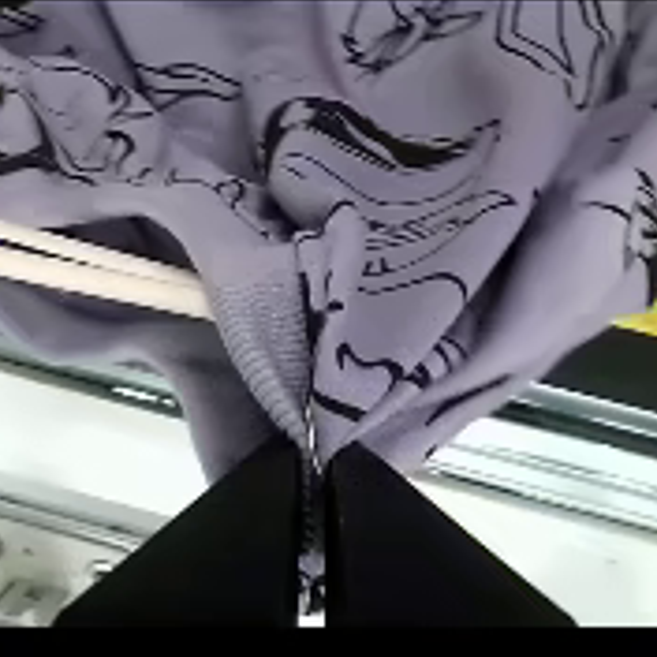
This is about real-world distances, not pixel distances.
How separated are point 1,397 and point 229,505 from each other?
0.43 m

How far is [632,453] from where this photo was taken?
0.47 m

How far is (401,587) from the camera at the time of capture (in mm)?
107

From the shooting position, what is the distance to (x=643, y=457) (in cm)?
47.2

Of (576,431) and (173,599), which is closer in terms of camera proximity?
(173,599)

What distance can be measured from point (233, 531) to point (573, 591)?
42.3 centimetres

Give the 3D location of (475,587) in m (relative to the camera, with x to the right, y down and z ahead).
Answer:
(0.019, 0.033, 0.107)

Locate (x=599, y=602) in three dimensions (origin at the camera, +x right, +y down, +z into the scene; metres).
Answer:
(0.155, 0.157, 0.490)

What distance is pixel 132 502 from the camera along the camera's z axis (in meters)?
0.51

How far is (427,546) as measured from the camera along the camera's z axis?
117 mm

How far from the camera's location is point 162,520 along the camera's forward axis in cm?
51.3

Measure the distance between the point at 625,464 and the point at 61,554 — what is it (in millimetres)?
335

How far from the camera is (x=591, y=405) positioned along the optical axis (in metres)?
0.47

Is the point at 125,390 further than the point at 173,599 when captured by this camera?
Yes

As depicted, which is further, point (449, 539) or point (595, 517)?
point (595, 517)

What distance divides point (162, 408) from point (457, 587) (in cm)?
41.0

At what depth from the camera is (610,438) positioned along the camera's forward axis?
0.47m

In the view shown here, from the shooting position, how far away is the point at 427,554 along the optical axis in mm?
115

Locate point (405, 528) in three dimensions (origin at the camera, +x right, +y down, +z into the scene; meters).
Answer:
(0.011, 0.029, 0.122)

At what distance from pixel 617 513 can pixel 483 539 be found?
0.08m

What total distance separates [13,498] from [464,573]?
0.47 m
